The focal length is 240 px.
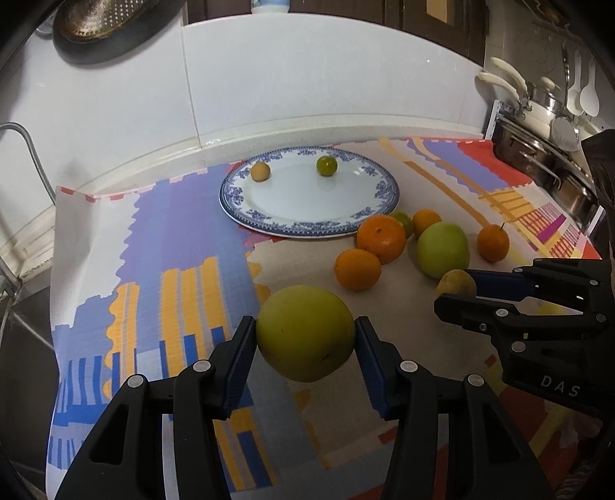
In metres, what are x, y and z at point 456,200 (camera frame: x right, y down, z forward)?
(0.214, -0.086, 0.276)

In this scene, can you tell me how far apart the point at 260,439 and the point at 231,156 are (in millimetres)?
355

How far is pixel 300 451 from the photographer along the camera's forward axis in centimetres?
10.5

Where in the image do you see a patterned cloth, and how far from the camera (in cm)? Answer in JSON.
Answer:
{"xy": [185, 246], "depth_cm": 22.0}

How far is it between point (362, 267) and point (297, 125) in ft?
0.945

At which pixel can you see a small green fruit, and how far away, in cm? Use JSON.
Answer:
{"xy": [327, 166], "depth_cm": 29.1}

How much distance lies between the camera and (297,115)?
329 millimetres

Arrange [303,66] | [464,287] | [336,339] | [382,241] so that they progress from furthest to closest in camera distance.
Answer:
[303,66] → [382,241] → [464,287] → [336,339]

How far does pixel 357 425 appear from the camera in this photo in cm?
11.5

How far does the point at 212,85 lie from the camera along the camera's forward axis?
24.7 centimetres

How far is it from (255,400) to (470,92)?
0.715 meters

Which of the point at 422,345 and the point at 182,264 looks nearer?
the point at 422,345

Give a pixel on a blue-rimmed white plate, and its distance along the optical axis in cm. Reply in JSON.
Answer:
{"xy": [339, 204], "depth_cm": 25.8}

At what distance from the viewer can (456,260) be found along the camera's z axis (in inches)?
6.18

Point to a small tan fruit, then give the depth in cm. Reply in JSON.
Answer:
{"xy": [260, 170], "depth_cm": 28.6}

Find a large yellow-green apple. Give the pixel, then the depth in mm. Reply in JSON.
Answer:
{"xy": [306, 333], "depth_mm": 99}

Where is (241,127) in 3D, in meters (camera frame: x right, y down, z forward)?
(-0.097, -0.206, 0.313)

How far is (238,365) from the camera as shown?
8.6cm

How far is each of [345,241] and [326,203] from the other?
6.3cm

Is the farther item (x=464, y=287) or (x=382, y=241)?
(x=382, y=241)

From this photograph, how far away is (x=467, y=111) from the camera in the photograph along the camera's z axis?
1.332ft

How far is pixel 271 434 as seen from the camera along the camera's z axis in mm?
113
